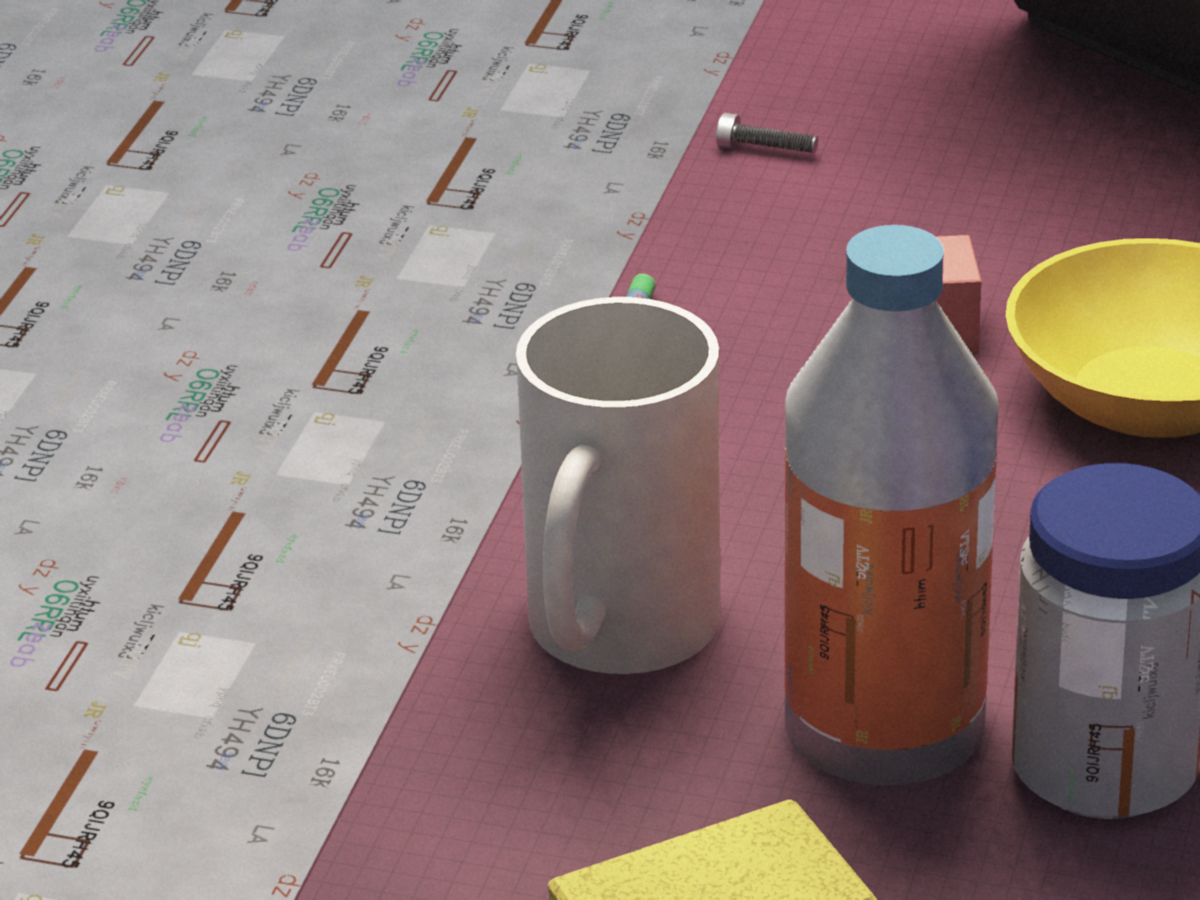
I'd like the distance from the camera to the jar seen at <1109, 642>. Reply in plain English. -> The distance from the camera to the jar seen at <1109, 642> is 1161 millimeters.
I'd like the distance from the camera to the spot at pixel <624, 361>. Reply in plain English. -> The distance from the camera to the spot at pixel <624, 361> is 1283 millimeters.
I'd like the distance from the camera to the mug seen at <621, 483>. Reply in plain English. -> The distance from the camera to the mug seen at <621, 483> is 1234 millimeters.
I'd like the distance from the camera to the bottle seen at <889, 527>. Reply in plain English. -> The distance from the camera to the bottle seen at <889, 527> is 1167 millimeters.
